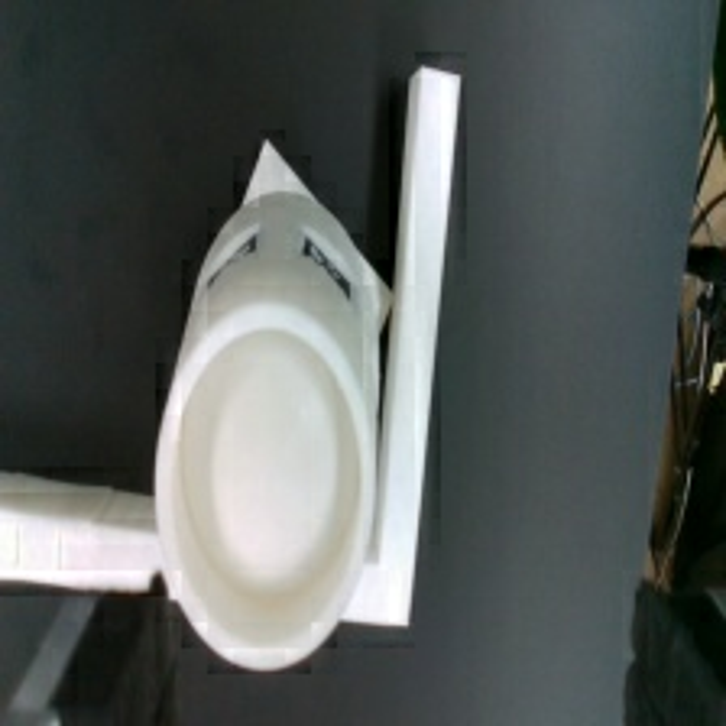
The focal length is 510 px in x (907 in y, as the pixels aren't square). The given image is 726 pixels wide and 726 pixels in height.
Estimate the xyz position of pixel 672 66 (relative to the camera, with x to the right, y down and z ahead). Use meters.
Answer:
(0.180, -0.097, 0.303)

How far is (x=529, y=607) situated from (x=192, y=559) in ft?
0.79

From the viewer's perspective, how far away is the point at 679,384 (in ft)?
3.62

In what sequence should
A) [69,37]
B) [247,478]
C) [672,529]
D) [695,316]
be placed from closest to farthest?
[247,478] < [69,37] < [695,316] < [672,529]

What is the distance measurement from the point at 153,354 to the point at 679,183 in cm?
31.4

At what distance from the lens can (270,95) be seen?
0.28 metres

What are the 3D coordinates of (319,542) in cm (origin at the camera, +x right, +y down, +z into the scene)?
(-1.6, 3.3, 16.3)

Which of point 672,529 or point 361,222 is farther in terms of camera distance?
point 672,529

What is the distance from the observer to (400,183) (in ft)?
0.96

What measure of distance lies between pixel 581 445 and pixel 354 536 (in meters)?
0.22

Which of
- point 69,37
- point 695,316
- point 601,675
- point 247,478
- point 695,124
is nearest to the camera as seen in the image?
point 247,478

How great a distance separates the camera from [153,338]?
0.28 metres

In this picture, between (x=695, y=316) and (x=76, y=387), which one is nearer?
(x=76, y=387)

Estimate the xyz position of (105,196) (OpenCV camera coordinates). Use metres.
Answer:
(-0.140, -0.048, 0.274)

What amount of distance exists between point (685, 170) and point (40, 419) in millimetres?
382

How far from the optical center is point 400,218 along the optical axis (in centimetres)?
28.6

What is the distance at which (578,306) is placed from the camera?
31.2cm

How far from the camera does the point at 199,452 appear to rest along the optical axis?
16.0 cm

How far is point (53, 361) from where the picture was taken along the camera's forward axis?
11.02 inches

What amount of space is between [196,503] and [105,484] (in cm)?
16.1

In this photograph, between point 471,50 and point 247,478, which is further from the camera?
point 471,50

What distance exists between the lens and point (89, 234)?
0.903 feet

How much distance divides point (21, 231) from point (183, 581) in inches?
7.46
